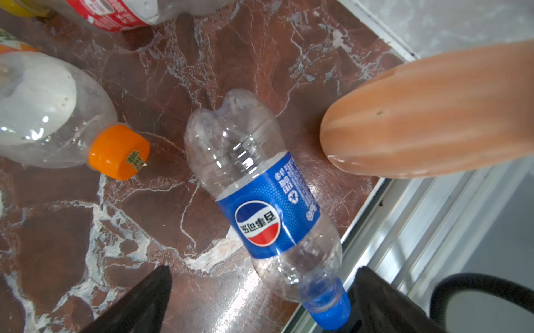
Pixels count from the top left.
Estimate the vertical offset, in the end effector's frame, from the end-effector axis to the bottle at [260, 187].

0.033 m up

